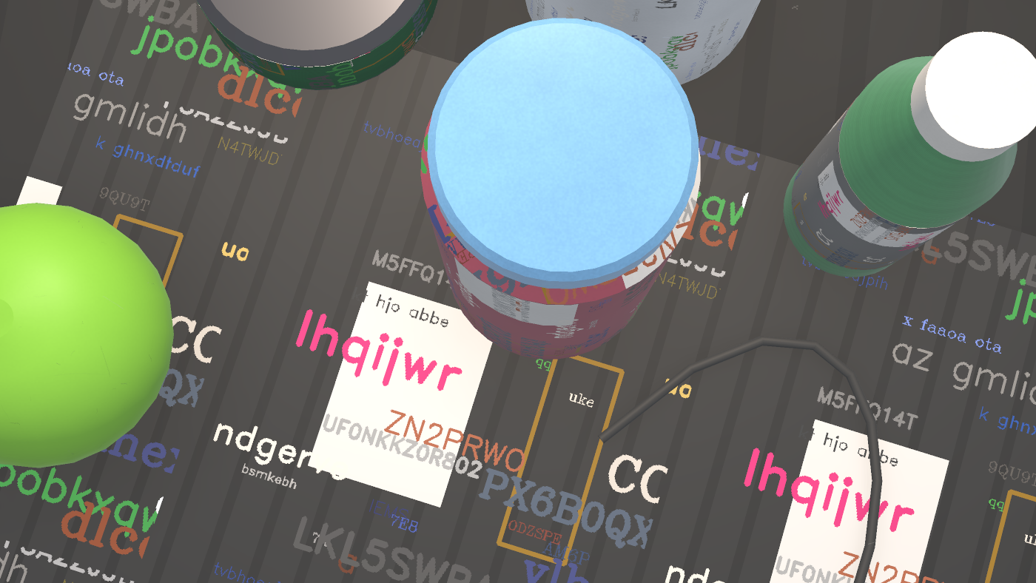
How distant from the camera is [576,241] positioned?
1.073 ft

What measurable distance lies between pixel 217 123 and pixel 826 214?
0.21m

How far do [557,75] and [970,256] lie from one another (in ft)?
0.70

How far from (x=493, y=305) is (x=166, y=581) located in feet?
0.55

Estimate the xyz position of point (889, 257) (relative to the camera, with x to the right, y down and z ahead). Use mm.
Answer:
(118, -11, 443)

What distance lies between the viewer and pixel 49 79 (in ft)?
1.61

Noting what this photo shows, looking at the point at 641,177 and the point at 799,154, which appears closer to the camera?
the point at 641,177

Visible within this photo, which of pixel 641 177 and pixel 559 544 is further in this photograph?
pixel 559 544

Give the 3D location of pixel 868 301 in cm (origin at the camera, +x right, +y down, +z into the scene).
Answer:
(12.1, 0.3, 48.0)

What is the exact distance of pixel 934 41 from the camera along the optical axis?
49.4 cm

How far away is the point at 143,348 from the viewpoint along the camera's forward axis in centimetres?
42.3

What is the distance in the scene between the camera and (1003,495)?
46.9 centimetres

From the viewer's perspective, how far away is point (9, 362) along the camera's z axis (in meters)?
0.40

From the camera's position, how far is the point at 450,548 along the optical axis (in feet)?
1.53

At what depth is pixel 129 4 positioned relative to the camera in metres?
0.50

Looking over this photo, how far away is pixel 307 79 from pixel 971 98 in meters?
0.23

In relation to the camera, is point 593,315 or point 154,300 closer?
point 593,315
